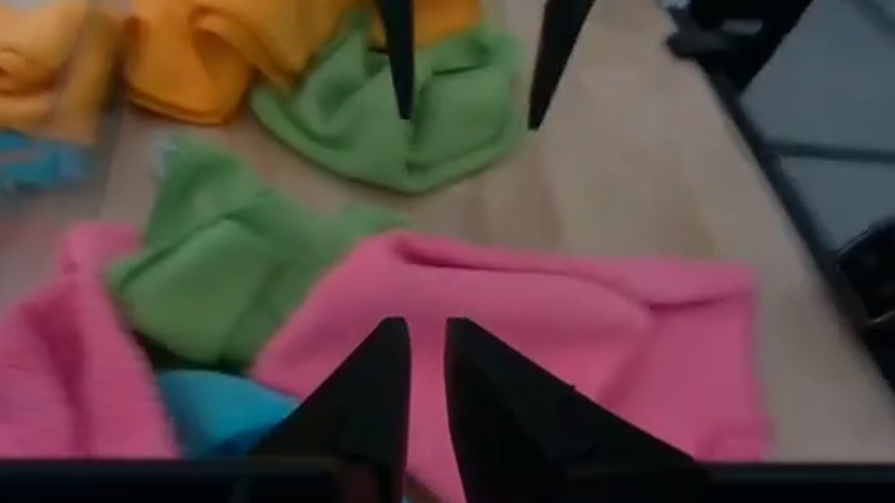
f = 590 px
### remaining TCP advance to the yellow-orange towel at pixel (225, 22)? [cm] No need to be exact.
25 cm.

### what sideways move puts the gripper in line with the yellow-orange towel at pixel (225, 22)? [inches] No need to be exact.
Left by 4 in.

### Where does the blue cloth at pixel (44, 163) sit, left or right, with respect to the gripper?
Left.

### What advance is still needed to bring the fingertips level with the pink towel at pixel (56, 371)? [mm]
77 mm.

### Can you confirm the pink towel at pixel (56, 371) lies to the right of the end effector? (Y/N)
N.

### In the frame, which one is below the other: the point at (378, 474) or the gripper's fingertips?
The point at (378, 474).

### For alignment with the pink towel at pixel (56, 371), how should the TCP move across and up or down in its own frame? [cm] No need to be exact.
Left by 12 cm and down by 5 cm.

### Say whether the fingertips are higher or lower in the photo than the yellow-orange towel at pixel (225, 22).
Lower.

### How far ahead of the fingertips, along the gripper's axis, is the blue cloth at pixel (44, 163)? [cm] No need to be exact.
21 cm.

